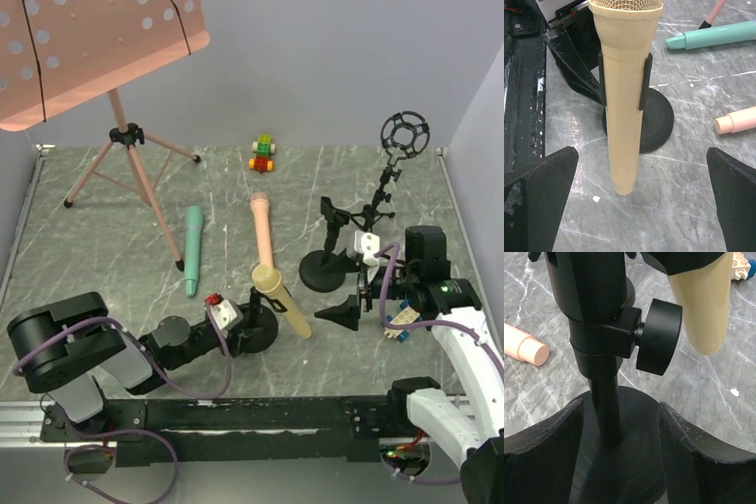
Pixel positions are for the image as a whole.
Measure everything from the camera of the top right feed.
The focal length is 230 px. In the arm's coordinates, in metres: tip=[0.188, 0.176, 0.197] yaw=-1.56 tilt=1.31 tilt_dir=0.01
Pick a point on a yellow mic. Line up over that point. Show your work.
Yellow mic: at (623, 105)
Where the gripper would land: (644, 196)
Error right in the picture: about -0.014 m
Error up in the picture: about 0.047 m
Picture right, in the arm's axes = (cos(yaw), sin(yaw)) = (cos(-1.56), sin(-1.56)) = (0.011, -1.000)
Picture up, in the arm's axes = (-sin(yaw), cos(yaw)) = (1.000, 0.011)
Move = error right * picture right + error up * picture up = -0.014 * (0.011, -1.000) + 0.047 * (1.000, 0.011) = (0.047, 0.015) m
Goal = tip + move = (0.188, 0.176) + (0.047, 0.015) = (0.235, 0.191) m
Distance to move = sqrt(0.047^2 + 0.015^2) = 0.049 m
Already lined up (within 0.02 m)? 0.049 >= 0.02, so no
